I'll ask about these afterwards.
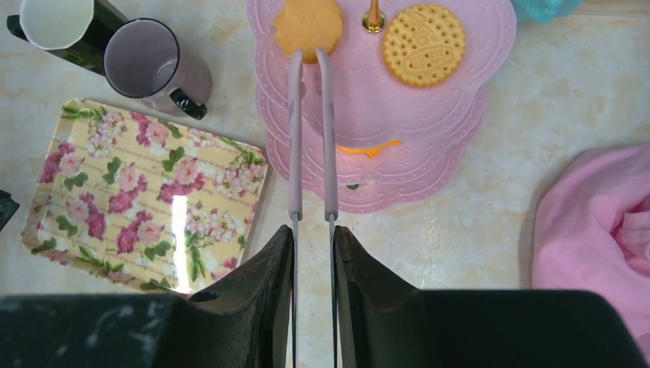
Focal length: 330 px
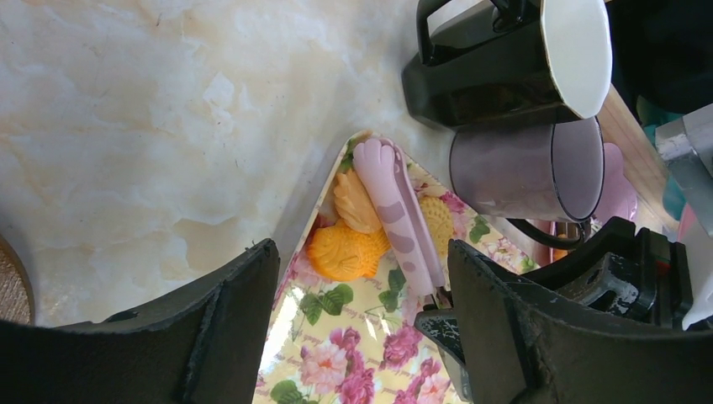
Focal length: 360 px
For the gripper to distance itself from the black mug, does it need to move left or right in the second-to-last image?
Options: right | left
right
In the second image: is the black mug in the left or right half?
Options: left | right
right
